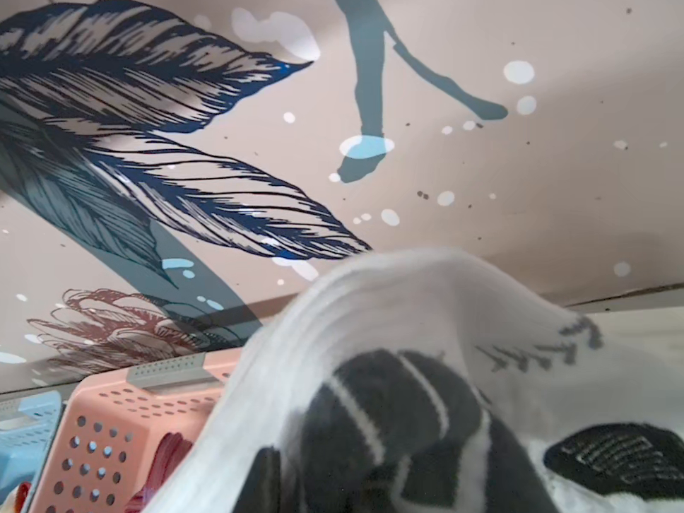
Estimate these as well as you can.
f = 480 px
Question: Looking at this photo, what's the depth of the pink basket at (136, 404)? Don't use digits.
Answer: Sixteen inches.

Question: Left or right of the gripper: the pink basket?
Answer: Left.

